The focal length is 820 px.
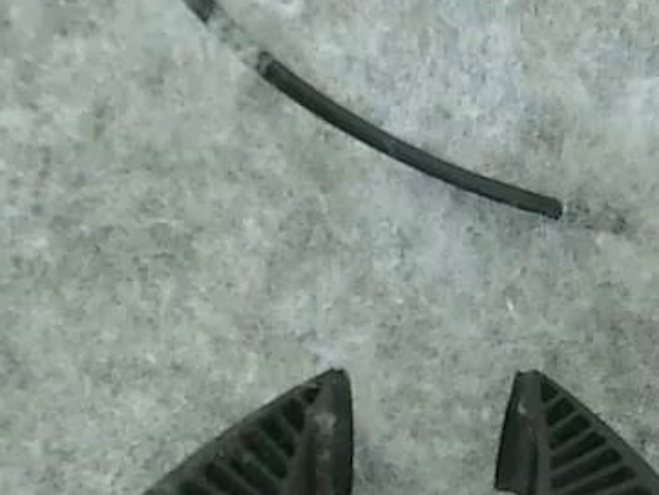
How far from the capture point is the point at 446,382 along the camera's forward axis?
0.433ft

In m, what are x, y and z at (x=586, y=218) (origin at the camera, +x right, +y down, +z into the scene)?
(0.045, -0.005, 0.139)

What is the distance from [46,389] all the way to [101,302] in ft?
0.046

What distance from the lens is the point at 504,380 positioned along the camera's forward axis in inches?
5.27

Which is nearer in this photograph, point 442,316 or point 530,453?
point 530,453

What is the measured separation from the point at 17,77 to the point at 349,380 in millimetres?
64

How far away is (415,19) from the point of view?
0.135 metres

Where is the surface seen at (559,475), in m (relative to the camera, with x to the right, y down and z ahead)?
(0.029, 0.029, 0.101)

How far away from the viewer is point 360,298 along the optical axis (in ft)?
0.427

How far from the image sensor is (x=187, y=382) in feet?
0.408

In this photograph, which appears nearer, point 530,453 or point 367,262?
point 530,453

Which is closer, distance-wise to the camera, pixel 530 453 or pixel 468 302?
pixel 530 453

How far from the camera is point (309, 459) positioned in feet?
0.349

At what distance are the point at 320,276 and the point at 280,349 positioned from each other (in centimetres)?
1.3

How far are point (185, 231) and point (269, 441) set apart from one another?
3.6cm

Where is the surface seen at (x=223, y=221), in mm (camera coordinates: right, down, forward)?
(-16, -4, 127)

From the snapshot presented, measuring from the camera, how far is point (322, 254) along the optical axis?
12.9 cm

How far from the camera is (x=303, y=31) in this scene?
0.131 metres

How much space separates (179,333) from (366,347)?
1.11 inches

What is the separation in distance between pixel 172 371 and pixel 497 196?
2.31 inches

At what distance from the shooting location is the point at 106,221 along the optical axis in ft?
0.405
